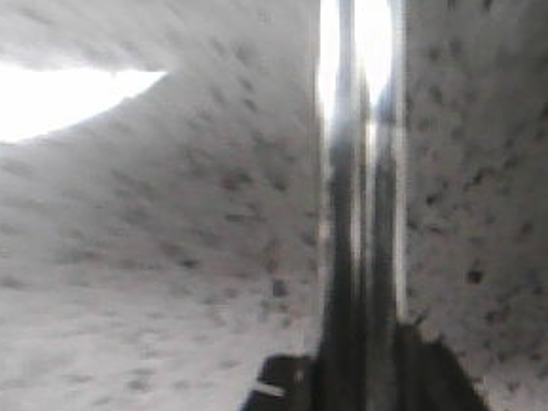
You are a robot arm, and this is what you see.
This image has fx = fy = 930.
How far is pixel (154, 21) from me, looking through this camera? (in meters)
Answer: About 0.130 meters.
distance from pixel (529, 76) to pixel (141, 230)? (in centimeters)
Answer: About 6.2 centimeters.
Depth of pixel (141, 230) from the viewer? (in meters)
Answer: About 0.141 meters.
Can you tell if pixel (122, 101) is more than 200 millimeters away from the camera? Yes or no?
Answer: No.
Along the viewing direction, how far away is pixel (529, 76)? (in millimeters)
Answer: About 133 millimeters.
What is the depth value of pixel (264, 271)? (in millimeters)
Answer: About 144 millimeters.
